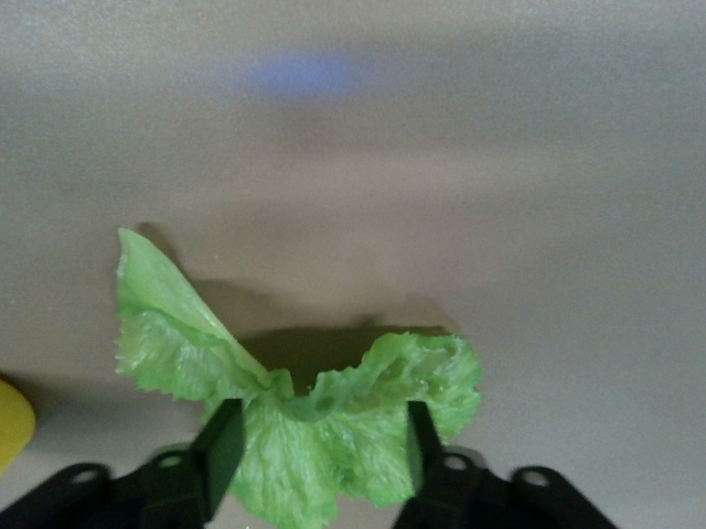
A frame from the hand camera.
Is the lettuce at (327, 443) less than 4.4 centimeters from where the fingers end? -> yes
